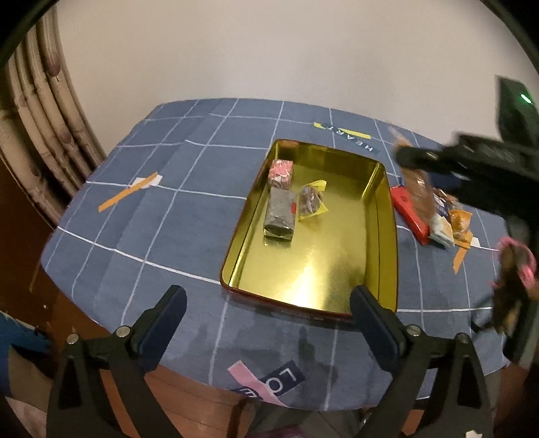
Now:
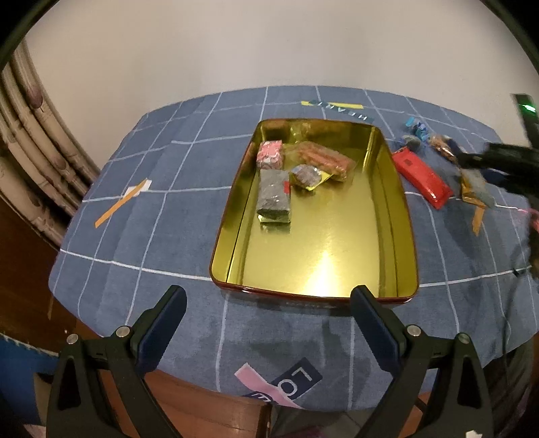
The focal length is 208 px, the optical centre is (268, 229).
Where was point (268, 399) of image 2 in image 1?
[254, 395]
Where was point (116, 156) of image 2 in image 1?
[126, 143]
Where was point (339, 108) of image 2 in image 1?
[348, 136]
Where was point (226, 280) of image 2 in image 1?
[230, 284]
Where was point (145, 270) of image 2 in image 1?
[149, 263]
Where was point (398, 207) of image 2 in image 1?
[388, 240]
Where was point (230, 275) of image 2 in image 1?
[233, 280]
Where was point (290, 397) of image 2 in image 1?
[275, 393]
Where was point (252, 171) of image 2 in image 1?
[261, 186]
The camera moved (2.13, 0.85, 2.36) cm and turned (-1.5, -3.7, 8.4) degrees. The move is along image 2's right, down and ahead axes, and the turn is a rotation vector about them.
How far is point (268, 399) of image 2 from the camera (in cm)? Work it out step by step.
Same point in image 1: (254, 395)
Lens distortion: too large to triangulate
Depth by eye ≈ 14.1 cm
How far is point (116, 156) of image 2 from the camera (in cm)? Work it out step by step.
Same point in image 1: (126, 143)
Lens distortion: too large to triangulate
Depth by eye ≈ 39.2 cm
